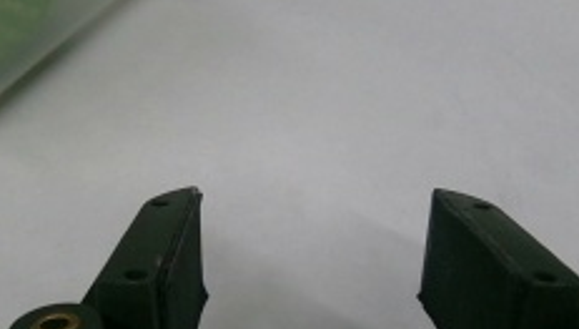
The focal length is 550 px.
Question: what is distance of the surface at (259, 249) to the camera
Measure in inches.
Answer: Around 5.1 in.

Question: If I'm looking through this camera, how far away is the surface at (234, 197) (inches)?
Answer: Around 5.5 in.

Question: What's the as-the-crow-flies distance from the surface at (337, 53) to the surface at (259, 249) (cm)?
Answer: Around 8.0 cm.

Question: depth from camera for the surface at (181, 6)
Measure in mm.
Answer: Around 190 mm.

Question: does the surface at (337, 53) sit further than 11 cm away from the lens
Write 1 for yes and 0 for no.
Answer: 1

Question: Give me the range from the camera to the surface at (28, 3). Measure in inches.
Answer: Around 5.5 in.

